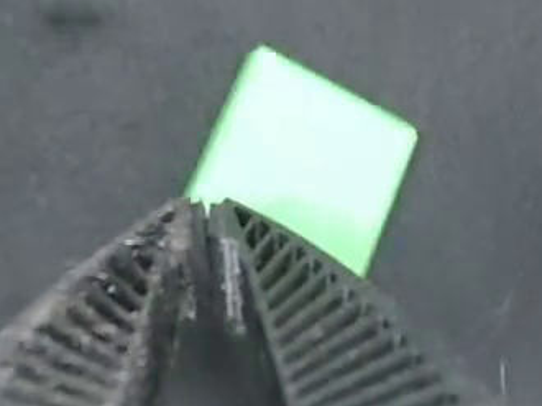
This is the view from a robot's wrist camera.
<question>I'd like the distance from the camera to the point at (311, 18). Measure in metres.</question>
<answer>~0.156 m</answer>
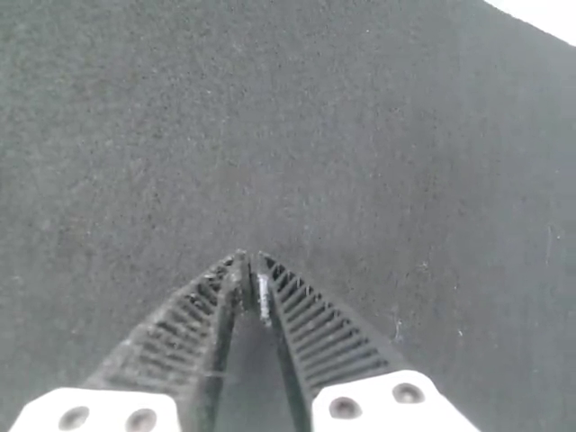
<question>I'd like the distance from the camera to the point at (232, 82). Measure in metres.</question>
<answer>~0.156 m</answer>
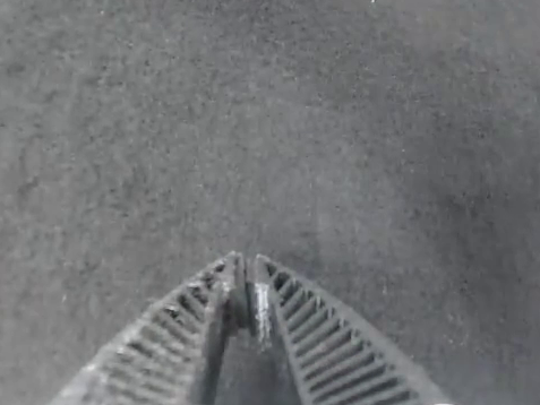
<question>I'd like the distance from the camera to the point at (335, 330). Measure in metres.</question>
<answer>~0.103 m</answer>
